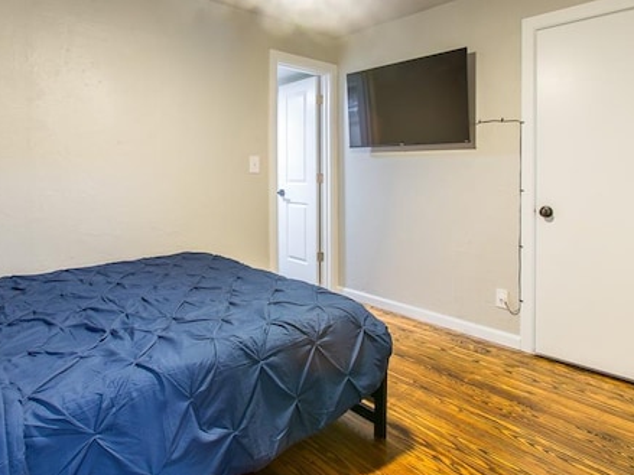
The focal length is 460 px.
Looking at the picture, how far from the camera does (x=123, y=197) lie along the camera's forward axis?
2.85m

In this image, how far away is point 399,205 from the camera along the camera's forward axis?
3.61 m

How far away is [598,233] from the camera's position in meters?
2.58

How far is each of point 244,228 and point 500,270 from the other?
5.94 feet

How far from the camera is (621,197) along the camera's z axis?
2.49 metres

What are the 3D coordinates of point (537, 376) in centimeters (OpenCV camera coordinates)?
(123, 77, 262)

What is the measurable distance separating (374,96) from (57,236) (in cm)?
239

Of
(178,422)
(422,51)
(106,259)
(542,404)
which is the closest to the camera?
(178,422)

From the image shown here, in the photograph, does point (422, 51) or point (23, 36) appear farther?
point (422, 51)

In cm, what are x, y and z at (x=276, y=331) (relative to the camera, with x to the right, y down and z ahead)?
(-14, 31, 157)

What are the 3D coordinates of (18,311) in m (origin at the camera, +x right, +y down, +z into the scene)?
(-1.12, 0.28, 1.74)

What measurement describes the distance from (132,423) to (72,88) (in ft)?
6.94

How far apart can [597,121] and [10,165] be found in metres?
3.15

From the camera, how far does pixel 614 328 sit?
2571mm

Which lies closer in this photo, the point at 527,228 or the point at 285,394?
the point at 285,394

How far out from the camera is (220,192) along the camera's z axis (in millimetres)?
3309

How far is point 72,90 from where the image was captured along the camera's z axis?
8.49 ft

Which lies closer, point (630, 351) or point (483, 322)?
point (630, 351)

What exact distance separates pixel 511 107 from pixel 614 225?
3.02 ft

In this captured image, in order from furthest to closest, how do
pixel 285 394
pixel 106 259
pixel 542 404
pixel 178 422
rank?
1. pixel 106 259
2. pixel 542 404
3. pixel 285 394
4. pixel 178 422

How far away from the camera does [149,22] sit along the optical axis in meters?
2.87

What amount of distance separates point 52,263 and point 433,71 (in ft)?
8.70

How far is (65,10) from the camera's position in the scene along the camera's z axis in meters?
2.53
